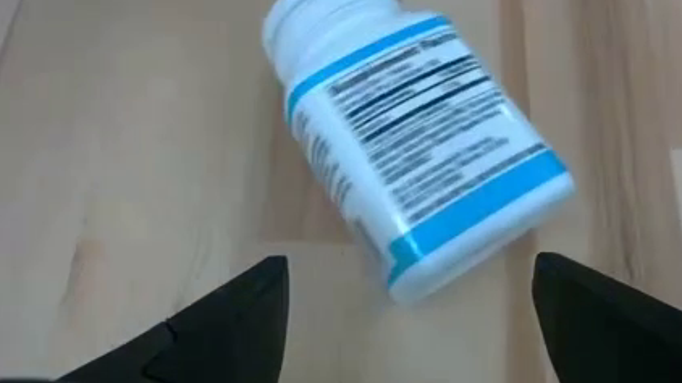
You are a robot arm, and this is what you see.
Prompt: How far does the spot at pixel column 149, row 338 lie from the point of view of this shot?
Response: 0.071 meters.

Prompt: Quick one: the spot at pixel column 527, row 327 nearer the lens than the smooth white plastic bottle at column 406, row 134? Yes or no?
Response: No.

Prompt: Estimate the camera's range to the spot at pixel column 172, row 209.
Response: 0.157 meters.

